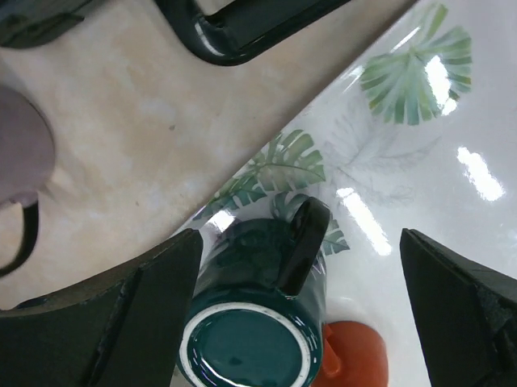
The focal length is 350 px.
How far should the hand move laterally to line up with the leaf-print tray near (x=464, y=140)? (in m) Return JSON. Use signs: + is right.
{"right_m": 0.108}

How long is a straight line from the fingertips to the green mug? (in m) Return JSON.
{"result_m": 0.066}

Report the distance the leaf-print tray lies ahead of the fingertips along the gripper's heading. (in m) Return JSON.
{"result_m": 0.092}

